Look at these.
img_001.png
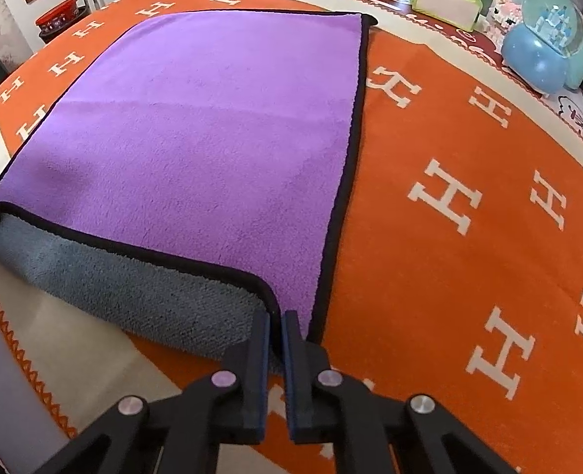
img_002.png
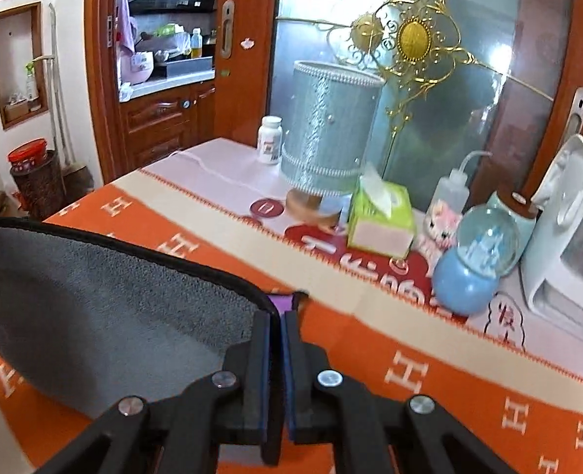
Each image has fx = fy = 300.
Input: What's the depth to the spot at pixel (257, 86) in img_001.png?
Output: Maybe 211 mm.
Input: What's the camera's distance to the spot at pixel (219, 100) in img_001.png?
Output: Around 204 mm.
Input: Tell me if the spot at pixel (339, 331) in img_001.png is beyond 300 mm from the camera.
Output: No
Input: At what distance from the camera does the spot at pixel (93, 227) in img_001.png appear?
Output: About 158 mm from the camera.
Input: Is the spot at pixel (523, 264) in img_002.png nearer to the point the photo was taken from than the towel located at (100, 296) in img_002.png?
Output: No
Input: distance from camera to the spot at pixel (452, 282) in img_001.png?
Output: Looks like 158 mm.
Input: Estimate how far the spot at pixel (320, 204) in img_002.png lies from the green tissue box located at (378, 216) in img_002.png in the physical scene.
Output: I get 119 mm.
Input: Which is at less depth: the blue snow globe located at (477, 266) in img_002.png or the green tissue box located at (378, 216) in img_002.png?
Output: The blue snow globe, by the look of it.
